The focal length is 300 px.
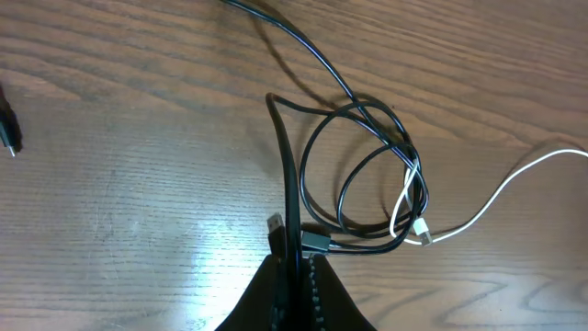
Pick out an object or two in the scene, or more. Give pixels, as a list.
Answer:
- white cable (499, 191)
- black cable (288, 184)

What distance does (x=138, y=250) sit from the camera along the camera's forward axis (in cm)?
25.5

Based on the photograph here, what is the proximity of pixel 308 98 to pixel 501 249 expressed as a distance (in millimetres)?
315

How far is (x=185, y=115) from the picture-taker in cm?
23.9

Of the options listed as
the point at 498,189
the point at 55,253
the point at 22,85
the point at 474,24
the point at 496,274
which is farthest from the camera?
the point at 496,274

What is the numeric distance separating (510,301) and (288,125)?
0.39 m

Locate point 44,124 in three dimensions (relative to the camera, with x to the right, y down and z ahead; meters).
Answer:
(-0.184, -0.030, 0.215)

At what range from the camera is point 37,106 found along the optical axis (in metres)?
0.21

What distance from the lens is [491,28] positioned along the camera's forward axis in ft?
0.96

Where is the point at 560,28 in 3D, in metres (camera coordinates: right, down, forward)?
(0.282, -0.146, 0.315)

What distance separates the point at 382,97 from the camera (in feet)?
0.92

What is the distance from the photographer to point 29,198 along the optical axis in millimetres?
224

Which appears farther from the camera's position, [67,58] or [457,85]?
[457,85]

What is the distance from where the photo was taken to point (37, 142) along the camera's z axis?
217 millimetres

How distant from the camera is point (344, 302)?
6.4cm

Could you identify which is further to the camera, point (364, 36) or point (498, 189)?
point (498, 189)

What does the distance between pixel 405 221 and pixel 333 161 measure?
0.11m

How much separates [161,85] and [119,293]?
0.18m
